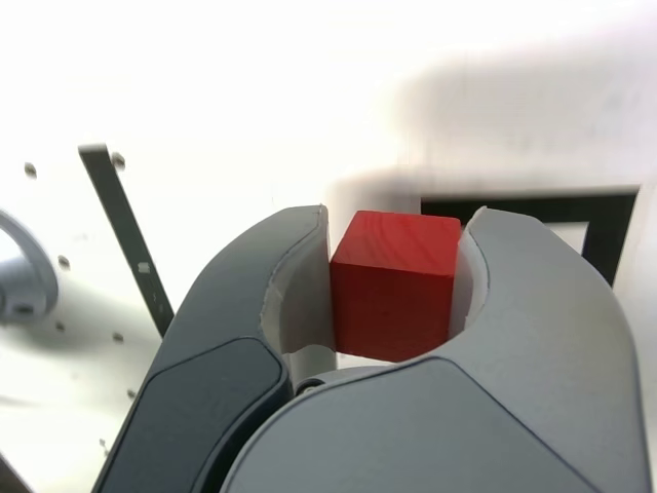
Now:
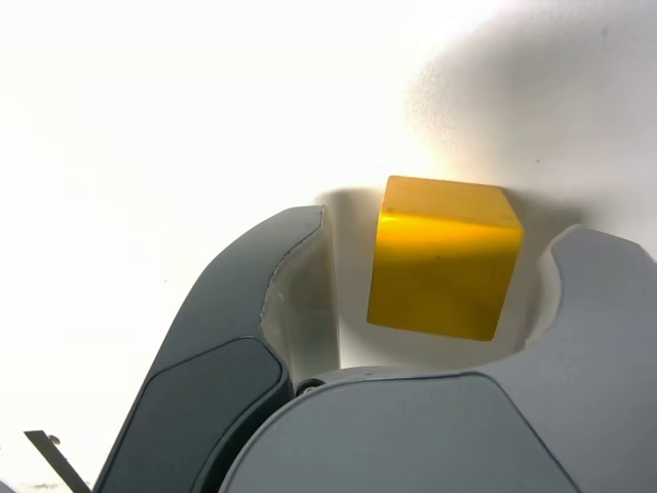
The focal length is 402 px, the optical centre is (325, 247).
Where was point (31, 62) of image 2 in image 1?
out of view
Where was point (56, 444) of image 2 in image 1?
[119, 169]
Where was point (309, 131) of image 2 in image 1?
out of view
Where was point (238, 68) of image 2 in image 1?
out of view
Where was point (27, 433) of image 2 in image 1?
[82, 151]
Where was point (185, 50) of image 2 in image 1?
out of view
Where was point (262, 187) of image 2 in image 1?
out of view
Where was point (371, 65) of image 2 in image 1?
out of view
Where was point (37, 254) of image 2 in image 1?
out of view
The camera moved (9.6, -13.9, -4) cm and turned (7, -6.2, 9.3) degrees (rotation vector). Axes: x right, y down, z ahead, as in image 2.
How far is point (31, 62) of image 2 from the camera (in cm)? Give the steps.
Match in image 1: out of view, so can't triangulate
Depth ≈ 16.1 cm
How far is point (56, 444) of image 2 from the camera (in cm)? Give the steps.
Match in image 1: (119, 169)
Lens distortion: small
With the camera's turn undone = (119, 169) rotated by (-7, 6.2, -9.3) degrees = (168, 250)
Parallax in y = 250 − 444 = -194 px
Pixels from centre = 250 − 247 = 3 px
Depth = (focal length × move down − pixels from centre × move ahead) ÷ parallax = (402 × (-13.9) − 3 × (-4)) ÷ (-194) = (-5587.8 − (-12)) ÷ (-194) = -5575.8 ÷ (-194) = 28.7 cm
